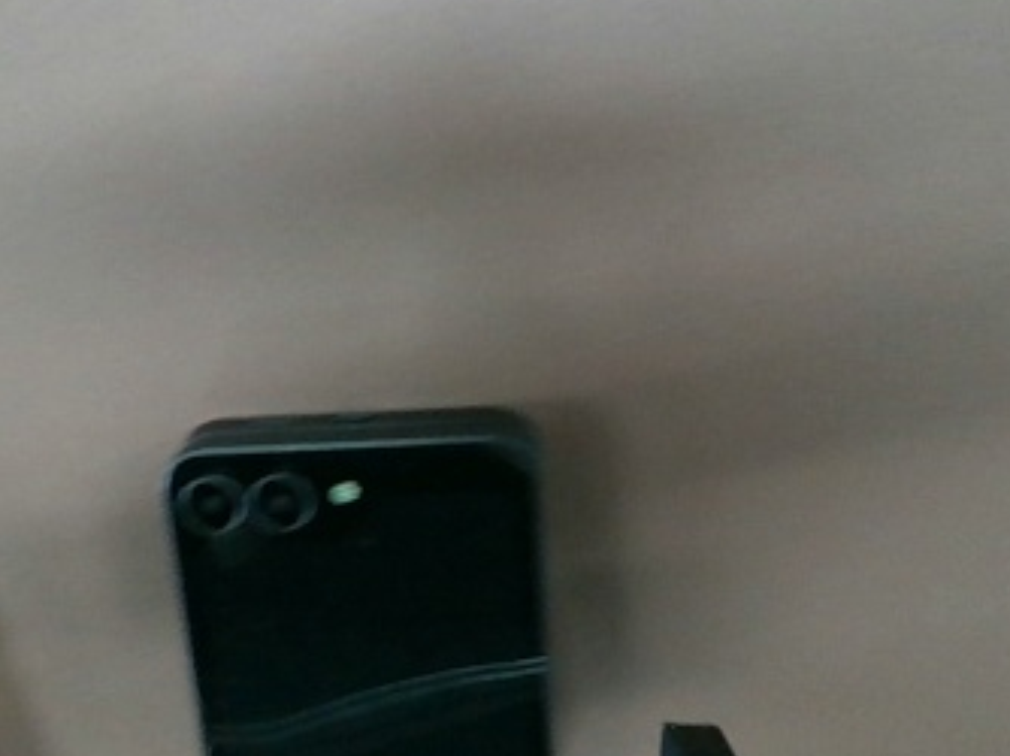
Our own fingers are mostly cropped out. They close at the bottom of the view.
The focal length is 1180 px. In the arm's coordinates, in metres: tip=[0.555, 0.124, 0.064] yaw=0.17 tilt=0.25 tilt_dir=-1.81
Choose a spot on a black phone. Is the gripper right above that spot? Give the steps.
Black phone: at (358, 548)
Where the gripper would land: (365, 541)
Error right in the image: about -0.001 m
Error up in the image: about -0.002 m
Image right, in the arm's axes = (cos(yaw), sin(yaw)) = (cos(0.17), sin(0.17)) = (0.986, 0.169)
Image up, in the arm's axes = (-sin(yaw), cos(yaw)) = (-0.169, 0.986)
Move = error right * image right + error up * image up = -0.001 * (0.986, 0.169) + (-0.002) * (-0.169, 0.986) = (-0.001, -0.002) m
Goal = tip + move = (0.555, 0.124) + (-0.001, -0.002) = (0.554, 0.122) m
Length of the move = sqrt((-0.001)^2 + (-0.002)^2) = 0.002 m
Lined up (within 0.02 m)? 0.002 < 0.02, so yes
